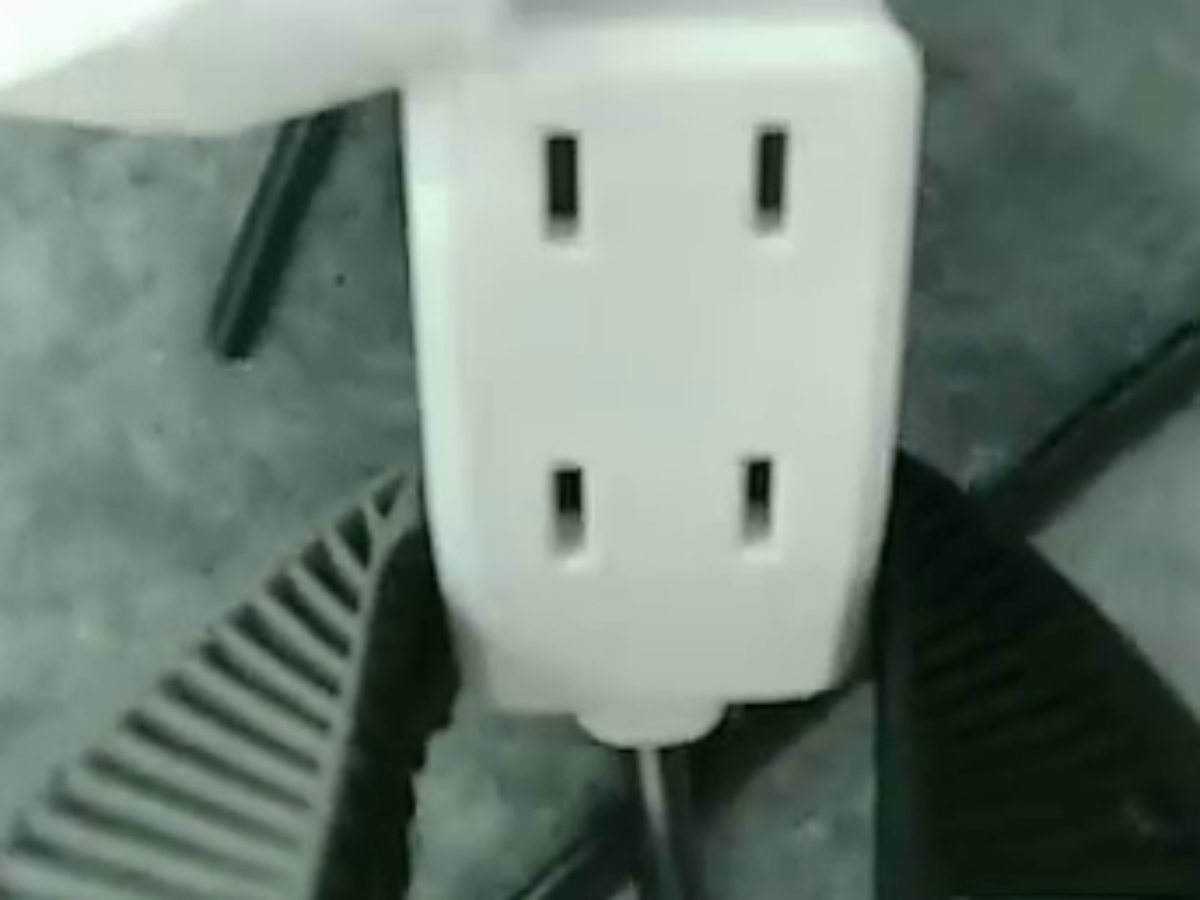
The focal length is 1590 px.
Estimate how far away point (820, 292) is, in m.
0.10
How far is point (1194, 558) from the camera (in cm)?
13.0
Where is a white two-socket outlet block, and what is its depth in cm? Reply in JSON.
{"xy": [662, 187], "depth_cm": 9.2}
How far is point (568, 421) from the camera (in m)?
0.10
